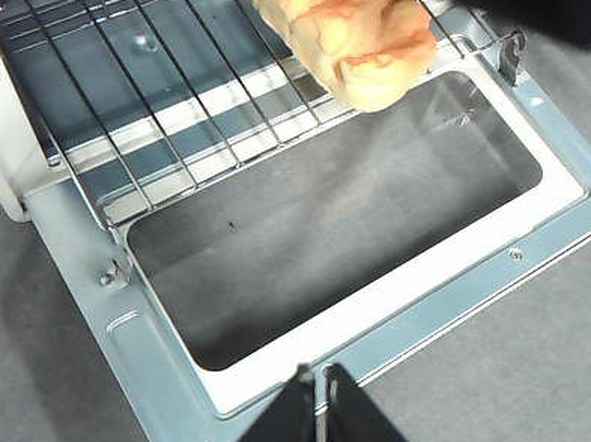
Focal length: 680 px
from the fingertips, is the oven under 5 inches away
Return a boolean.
False
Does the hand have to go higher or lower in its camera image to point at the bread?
Up.
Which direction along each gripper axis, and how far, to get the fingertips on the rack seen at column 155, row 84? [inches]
Left by 3.8 inches, up by 0.3 inches, forward by 11.1 inches.
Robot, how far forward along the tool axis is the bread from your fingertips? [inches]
8.2 inches.
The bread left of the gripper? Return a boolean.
False
